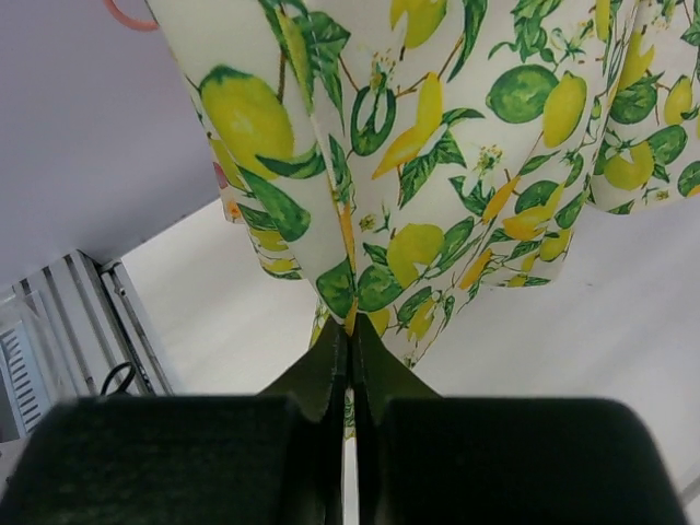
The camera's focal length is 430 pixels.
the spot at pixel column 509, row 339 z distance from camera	45.7 cm
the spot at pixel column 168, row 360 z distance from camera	48.2 cm
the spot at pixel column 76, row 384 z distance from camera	47.5 cm
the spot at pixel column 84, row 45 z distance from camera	39.4 cm
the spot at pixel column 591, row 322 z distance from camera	45.7 cm
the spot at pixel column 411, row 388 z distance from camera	8.5 cm
